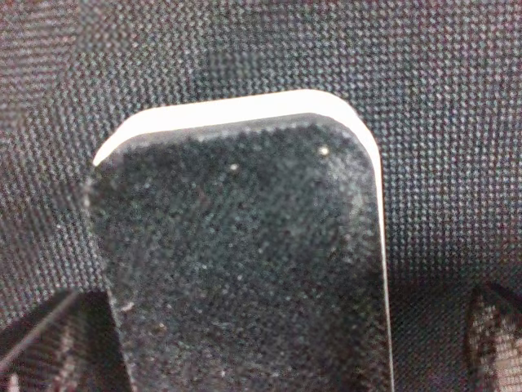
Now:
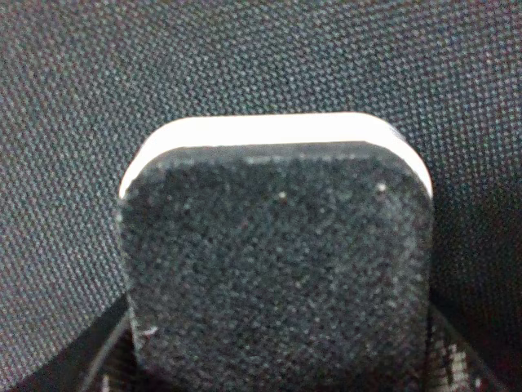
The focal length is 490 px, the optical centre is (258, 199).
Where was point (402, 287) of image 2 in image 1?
moved
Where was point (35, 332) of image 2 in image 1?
out of view
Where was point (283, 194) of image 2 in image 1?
moved
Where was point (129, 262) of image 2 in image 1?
moved
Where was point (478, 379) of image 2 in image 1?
on the gripper
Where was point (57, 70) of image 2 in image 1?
out of view
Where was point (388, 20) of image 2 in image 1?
out of view
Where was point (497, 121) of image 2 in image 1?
out of view
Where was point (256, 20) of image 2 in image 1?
out of view
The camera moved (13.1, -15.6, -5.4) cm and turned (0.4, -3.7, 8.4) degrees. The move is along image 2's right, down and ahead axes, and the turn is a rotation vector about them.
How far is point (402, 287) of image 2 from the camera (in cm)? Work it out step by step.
Match in image 1: it moved, so can't triangulate
Depth: about 8.8 cm
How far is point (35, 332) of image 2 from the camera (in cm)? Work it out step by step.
Match in image 1: out of view, so can't triangulate
Depth: about 13.9 cm
